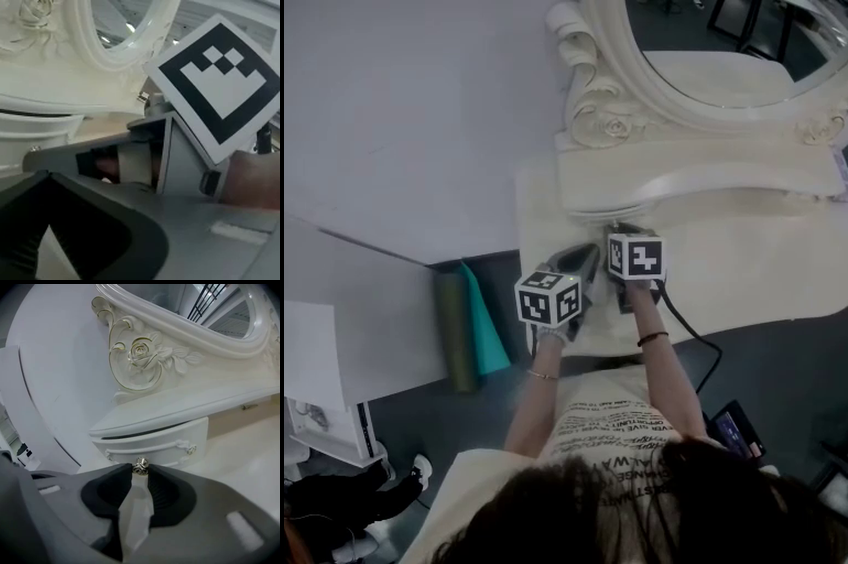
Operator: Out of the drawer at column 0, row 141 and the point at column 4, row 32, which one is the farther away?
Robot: the point at column 4, row 32
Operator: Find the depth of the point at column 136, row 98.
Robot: about 0.795 m
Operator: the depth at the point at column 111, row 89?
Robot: about 0.562 m
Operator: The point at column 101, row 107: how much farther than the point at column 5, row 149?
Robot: about 0.158 m
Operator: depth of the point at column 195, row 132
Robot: about 0.095 m
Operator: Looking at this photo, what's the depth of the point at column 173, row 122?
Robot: about 0.097 m
